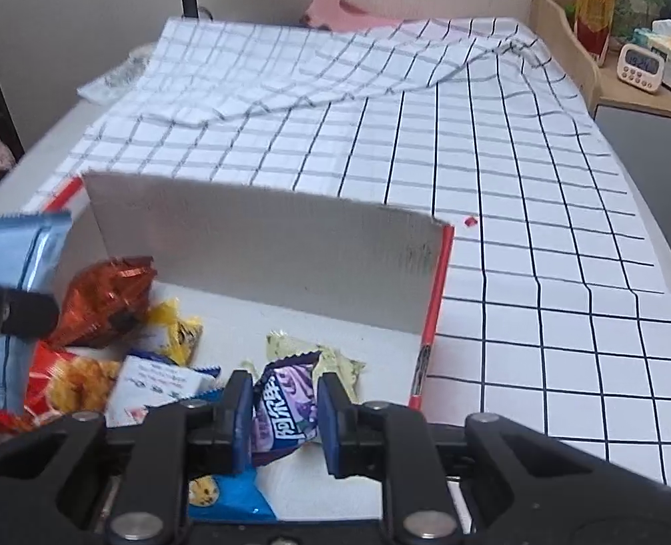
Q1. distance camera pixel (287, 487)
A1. 28.2 centimetres

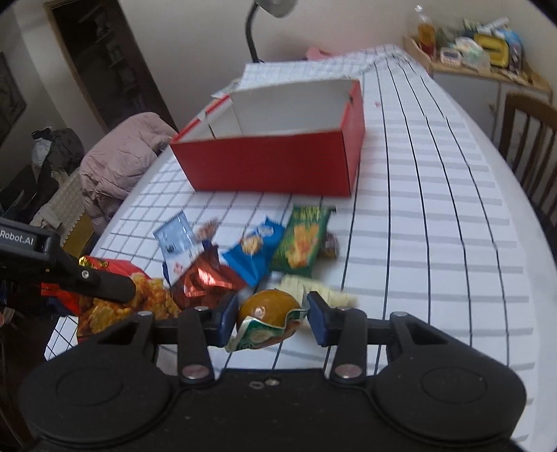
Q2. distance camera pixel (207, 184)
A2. 43.0 centimetres

